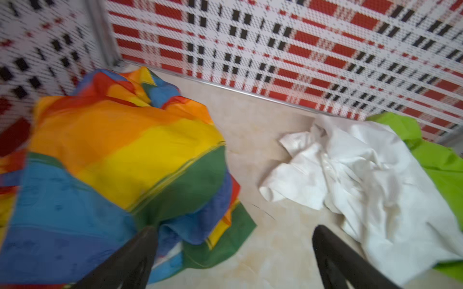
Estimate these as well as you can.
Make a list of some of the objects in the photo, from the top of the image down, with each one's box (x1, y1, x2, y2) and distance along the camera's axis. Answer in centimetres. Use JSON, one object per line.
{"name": "rainbow striped cloth", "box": [0, 67, 255, 284], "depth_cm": 16.4}
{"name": "white cloth", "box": [259, 115, 463, 285], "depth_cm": 30.9}

